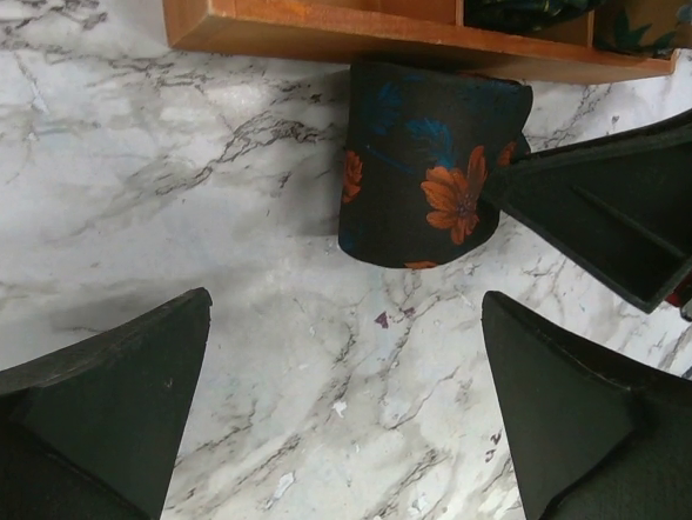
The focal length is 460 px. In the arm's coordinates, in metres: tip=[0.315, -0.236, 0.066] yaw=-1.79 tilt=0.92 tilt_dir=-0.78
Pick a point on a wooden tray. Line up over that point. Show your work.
Wooden tray: at (340, 8)
Going straight down, the gripper lands at: (278, 275)
Error right in the picture: about -0.002 m
Error up in the picture: about 0.090 m
Picture right, in the arm's axes = (cos(yaw), sin(yaw)) = (cos(-1.79), sin(-1.79)) = (-0.217, -0.976)
Picture up, in the arm's axes = (-sin(yaw), cos(yaw)) = (0.976, -0.217)
Move = error right * picture right + error up * picture up = -0.002 * (-0.217, -0.976) + 0.090 * (0.976, -0.217) = (0.088, -0.018) m
New position = tip + move = (0.315, -0.236) + (0.088, -0.018) = (0.403, -0.254) m
Distance to move = sqrt(0.088^2 + (-0.018)^2) = 0.090 m
Already lined up (within 0.02 m)? 0.090 >= 0.02, so no
